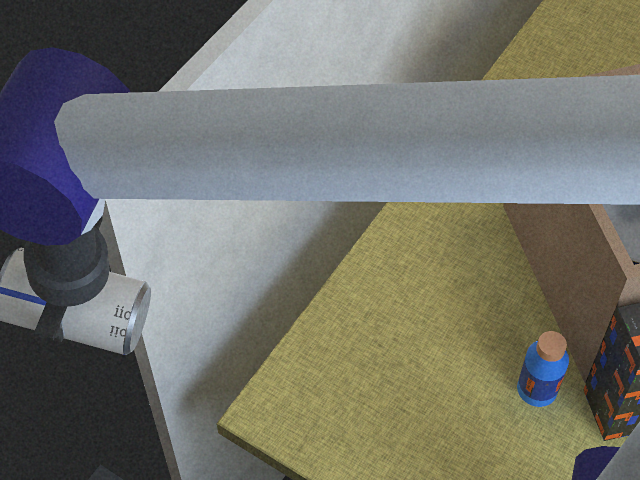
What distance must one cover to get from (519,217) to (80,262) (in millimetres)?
655

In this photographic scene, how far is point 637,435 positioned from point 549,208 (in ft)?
1.419

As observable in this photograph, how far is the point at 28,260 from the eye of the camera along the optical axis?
89.5cm

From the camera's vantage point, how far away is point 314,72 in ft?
4.025

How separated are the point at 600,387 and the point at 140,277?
20.03 inches

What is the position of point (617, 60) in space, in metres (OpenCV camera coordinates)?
(0.414, -0.250, 1.565)

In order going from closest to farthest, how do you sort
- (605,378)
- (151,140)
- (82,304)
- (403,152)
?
(403,152)
(151,140)
(82,304)
(605,378)

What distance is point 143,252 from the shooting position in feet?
3.520

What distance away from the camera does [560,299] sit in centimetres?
129.5

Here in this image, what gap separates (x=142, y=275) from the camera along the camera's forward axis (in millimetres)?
1094

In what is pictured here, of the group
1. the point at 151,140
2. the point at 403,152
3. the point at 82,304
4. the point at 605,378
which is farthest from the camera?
the point at 605,378

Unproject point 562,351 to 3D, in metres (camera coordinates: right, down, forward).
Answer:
(0.255, 0.117, 1.185)

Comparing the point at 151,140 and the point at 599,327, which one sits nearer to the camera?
the point at 151,140

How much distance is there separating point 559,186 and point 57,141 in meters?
0.324

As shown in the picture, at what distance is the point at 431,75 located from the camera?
5.216 ft

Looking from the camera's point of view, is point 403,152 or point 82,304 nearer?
point 403,152

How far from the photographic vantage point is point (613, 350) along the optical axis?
1158 mm

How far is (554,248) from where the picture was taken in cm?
127.7

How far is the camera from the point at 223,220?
3.937ft

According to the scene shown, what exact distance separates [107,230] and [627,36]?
89.7 cm

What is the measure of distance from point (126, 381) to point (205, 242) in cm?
90.0

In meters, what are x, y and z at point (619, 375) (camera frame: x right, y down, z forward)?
(0.307, 0.139, 1.154)
